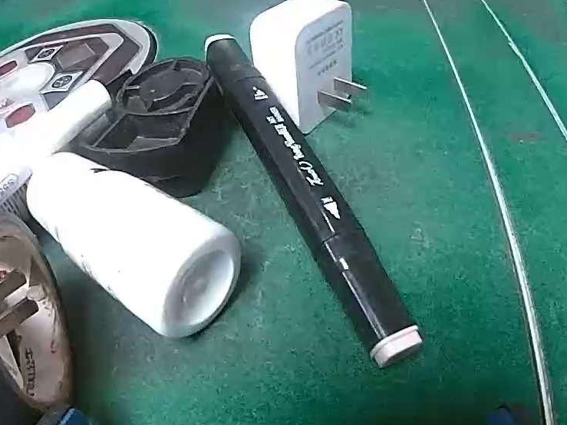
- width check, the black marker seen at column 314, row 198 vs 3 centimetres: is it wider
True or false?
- False
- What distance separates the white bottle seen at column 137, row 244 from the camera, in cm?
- 12 centimetres
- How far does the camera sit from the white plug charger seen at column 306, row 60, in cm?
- 16 centimetres
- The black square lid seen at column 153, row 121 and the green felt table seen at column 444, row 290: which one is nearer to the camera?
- The green felt table
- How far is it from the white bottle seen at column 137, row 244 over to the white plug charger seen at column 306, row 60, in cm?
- 9 centimetres
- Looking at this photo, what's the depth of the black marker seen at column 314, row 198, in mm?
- 137 millimetres
